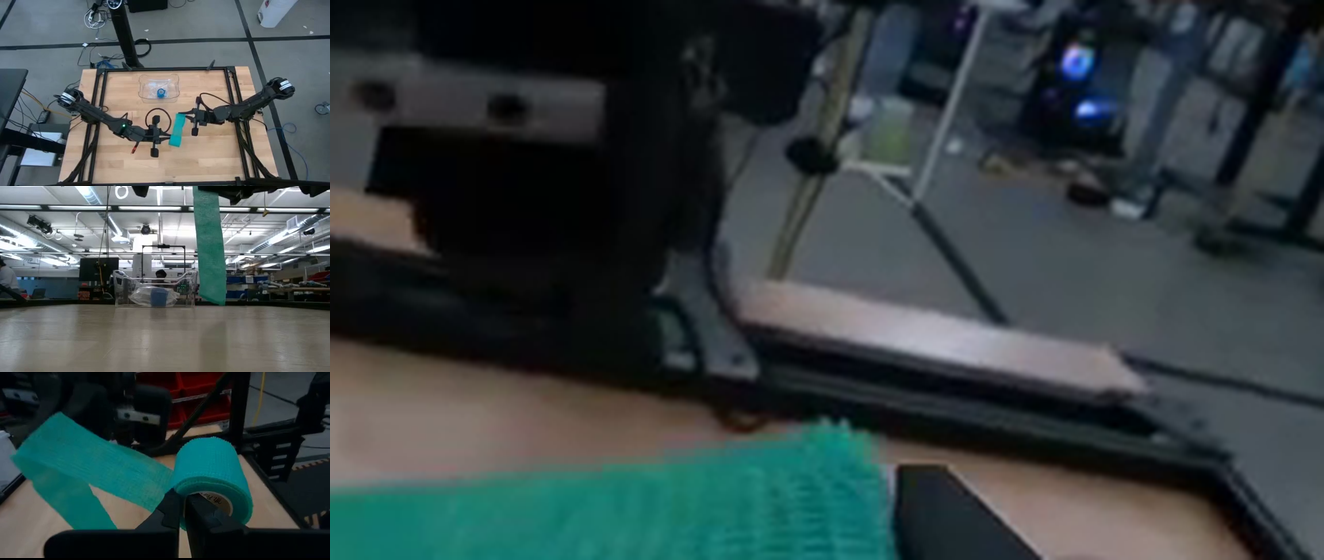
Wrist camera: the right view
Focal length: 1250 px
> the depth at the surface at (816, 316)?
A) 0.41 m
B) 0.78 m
B)
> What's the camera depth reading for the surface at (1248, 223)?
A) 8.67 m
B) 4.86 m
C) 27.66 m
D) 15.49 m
B)
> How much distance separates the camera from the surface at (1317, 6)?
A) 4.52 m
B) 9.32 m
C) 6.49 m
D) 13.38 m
A)
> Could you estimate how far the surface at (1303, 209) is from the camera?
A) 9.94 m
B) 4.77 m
B)
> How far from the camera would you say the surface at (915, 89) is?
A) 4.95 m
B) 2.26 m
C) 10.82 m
A)
